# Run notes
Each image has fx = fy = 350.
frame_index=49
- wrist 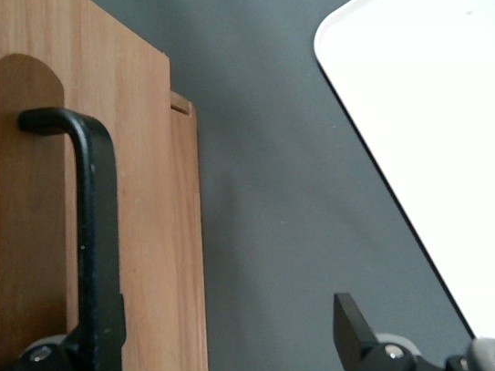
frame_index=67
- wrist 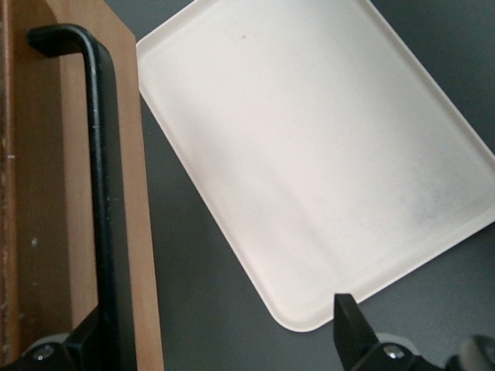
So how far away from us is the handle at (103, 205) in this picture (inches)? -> 5.0 in
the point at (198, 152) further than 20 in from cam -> Nope
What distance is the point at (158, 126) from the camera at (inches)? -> 16.5 in
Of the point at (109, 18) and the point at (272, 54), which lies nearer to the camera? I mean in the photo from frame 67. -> The point at (109, 18)
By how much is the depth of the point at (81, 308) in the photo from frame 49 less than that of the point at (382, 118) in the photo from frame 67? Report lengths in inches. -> 10.2 in
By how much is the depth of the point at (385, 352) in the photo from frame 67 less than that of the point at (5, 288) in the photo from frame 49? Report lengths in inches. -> 1.1 in
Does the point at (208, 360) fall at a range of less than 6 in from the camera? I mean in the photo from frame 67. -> Nope
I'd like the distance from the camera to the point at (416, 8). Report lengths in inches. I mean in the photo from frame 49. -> 13.1 in
